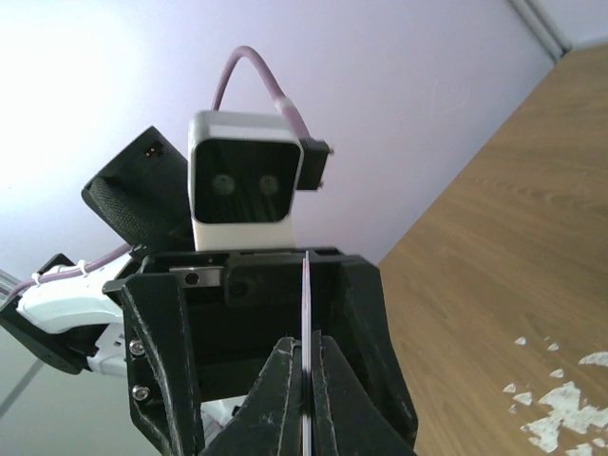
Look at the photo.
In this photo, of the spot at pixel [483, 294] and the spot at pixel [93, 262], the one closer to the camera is the spot at pixel [93, 262].
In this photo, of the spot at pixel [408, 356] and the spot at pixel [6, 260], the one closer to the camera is the spot at pixel [408, 356].
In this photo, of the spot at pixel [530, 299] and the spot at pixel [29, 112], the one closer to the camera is the spot at pixel [530, 299].
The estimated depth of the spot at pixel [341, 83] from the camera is 67.7 cm.
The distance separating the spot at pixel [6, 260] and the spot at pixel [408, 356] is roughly 72.2 cm.
